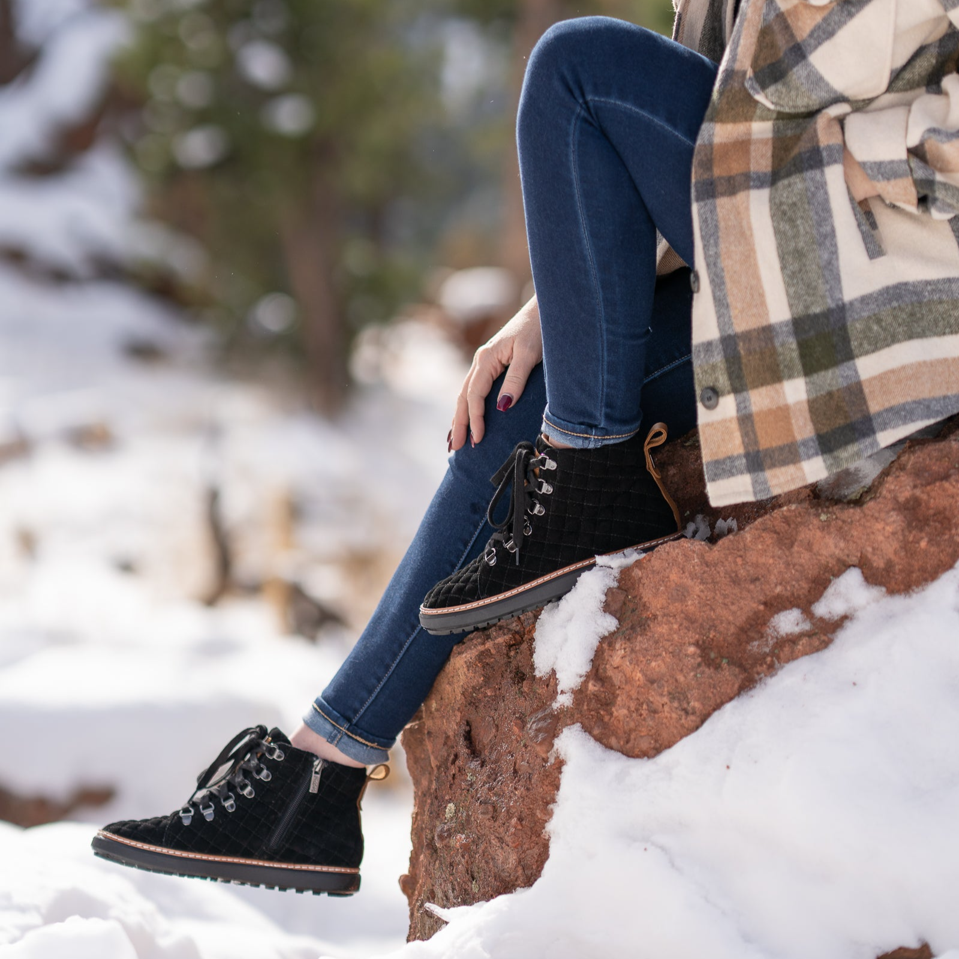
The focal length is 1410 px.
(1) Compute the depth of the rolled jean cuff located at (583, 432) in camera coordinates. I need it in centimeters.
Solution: 132.3 cm
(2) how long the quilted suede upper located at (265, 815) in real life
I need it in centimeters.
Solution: 25.9 cm
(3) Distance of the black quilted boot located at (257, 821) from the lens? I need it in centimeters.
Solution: 144.2 cm
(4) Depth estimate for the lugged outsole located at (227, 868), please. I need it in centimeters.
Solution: 142.4 cm
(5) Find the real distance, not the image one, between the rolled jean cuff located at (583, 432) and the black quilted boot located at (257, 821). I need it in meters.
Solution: 0.522 m
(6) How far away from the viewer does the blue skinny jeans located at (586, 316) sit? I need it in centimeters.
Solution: 128.2 cm
